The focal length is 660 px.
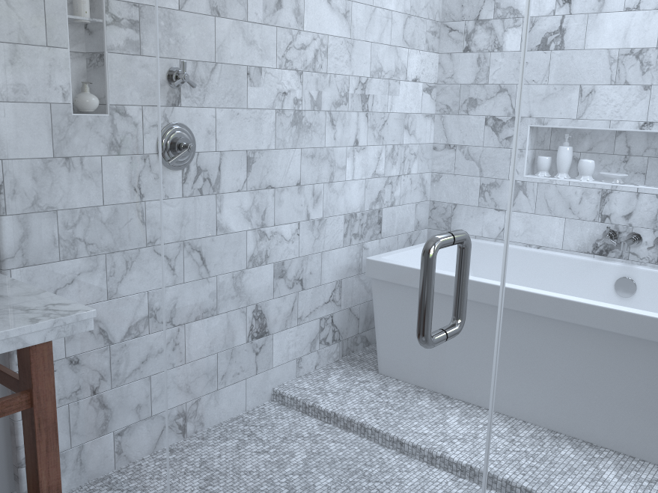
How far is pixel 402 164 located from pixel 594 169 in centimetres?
139

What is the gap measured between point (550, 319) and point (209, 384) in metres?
2.02

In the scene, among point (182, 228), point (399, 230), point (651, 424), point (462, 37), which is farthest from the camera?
point (462, 37)

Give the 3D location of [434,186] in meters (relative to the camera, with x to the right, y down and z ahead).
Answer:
(0.81, -0.46, 5.10)

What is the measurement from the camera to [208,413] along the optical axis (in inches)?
148

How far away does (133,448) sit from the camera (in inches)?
146

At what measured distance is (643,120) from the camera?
4684 mm

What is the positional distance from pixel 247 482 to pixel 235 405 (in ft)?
1.99

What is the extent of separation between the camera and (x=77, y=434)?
3835 millimetres

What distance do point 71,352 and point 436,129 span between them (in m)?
3.09

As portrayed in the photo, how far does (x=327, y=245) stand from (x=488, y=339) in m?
1.21

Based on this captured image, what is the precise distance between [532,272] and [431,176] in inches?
42.8

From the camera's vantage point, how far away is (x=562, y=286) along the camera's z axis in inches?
178

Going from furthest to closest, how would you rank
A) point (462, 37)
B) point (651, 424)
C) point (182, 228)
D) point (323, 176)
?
1. point (462, 37)
2. point (323, 176)
3. point (182, 228)
4. point (651, 424)

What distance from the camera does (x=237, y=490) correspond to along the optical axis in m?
3.24

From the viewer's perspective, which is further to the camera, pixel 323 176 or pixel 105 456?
pixel 323 176

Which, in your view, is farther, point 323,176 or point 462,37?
point 462,37

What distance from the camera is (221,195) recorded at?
4.16 m

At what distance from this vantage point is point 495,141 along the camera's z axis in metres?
5.01

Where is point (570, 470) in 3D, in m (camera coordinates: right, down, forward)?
(1.24, 1.15, 3.39)

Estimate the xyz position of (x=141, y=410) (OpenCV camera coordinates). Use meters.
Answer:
(-1.06, 0.92, 3.73)

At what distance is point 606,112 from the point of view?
4778 millimetres
